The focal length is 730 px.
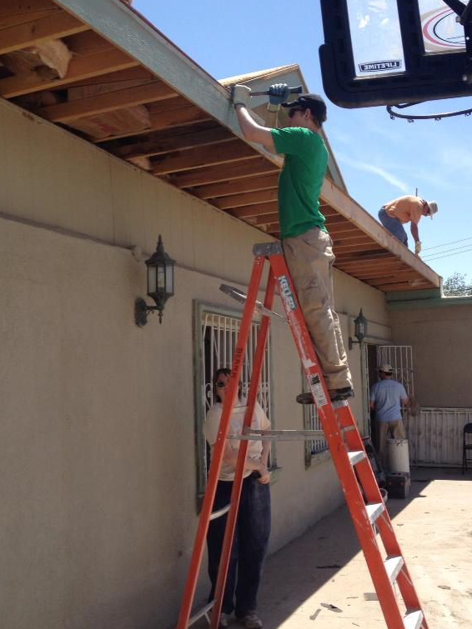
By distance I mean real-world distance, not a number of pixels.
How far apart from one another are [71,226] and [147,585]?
2294mm

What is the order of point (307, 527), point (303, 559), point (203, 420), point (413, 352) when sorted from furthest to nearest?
point (413, 352) → point (307, 527) → point (303, 559) → point (203, 420)

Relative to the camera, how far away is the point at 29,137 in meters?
3.86

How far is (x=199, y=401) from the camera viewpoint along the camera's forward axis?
5415mm

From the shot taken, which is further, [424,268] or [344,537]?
[424,268]

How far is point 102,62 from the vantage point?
3432mm

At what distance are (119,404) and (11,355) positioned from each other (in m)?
1.03

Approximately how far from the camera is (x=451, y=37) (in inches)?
131

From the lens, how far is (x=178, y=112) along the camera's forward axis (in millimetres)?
4260

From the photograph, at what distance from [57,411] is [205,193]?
100.0 inches

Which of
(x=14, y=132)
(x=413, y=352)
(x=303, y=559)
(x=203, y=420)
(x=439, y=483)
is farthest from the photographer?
(x=413, y=352)

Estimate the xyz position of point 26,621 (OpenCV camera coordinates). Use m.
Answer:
(-1.02, 1.49, 3.48)

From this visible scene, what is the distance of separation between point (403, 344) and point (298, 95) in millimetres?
9477

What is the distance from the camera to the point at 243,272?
6718 millimetres

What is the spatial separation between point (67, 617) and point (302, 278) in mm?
2187

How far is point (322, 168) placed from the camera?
13.0 ft

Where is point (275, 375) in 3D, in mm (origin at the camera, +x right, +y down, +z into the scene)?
(389, 599, 7151)

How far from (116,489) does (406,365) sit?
9.61 meters

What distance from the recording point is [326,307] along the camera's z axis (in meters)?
3.87

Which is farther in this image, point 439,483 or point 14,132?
point 439,483

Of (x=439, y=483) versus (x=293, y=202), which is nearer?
(x=293, y=202)

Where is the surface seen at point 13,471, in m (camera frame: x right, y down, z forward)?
(-1.07, 0.76, 3.48)

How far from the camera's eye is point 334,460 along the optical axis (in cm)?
372
